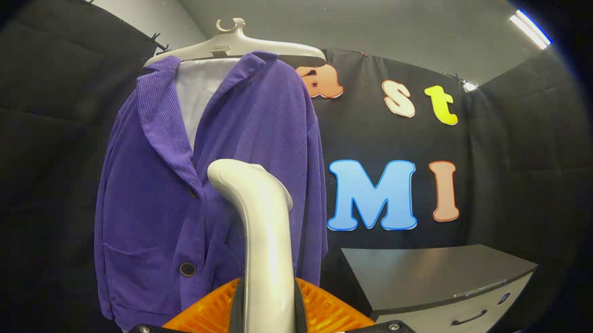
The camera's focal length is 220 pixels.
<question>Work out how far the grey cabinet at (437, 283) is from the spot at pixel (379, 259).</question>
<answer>16.6 centimeters.</answer>
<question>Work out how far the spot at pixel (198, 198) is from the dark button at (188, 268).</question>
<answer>10.7 centimeters.</answer>
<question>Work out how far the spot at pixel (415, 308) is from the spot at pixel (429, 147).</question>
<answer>82.4 centimeters.</answer>
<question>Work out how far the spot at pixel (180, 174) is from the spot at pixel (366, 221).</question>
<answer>70.9 centimeters.</answer>
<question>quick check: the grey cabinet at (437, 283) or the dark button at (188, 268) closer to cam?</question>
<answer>The dark button.</answer>
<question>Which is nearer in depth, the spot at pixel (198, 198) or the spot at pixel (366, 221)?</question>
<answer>The spot at pixel (198, 198).</answer>
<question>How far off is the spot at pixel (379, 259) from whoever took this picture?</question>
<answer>44.4 centimeters.</answer>
